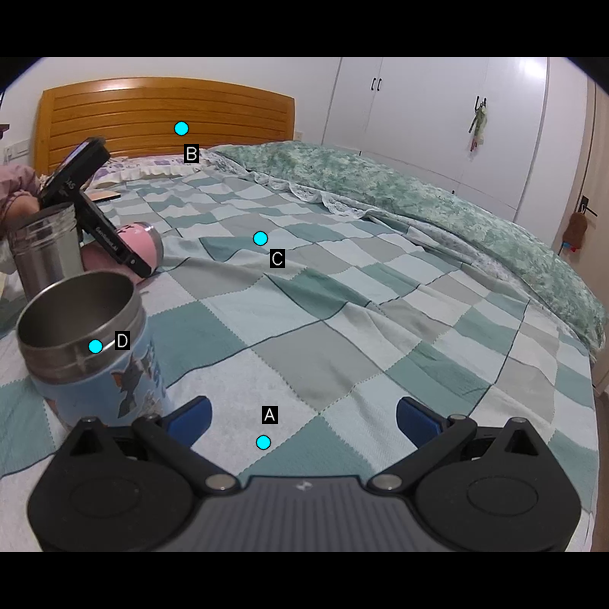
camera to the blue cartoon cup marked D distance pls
Roughly 3.9 inches
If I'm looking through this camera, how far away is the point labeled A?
Roughly 7.9 inches
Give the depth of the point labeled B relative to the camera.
Roughly 48.0 inches
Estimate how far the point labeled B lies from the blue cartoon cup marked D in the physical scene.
Roughly 69.3 inches
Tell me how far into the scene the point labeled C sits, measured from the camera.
Roughly 20.5 inches
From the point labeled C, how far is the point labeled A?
Roughly 16.5 inches
